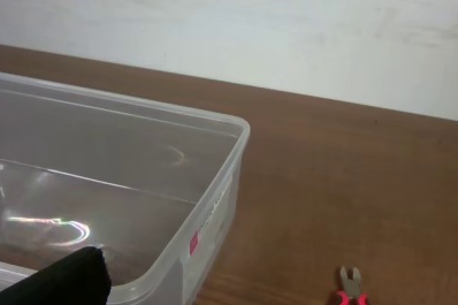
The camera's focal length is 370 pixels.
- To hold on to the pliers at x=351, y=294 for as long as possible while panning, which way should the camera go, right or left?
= right
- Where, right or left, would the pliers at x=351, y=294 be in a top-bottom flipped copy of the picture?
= right
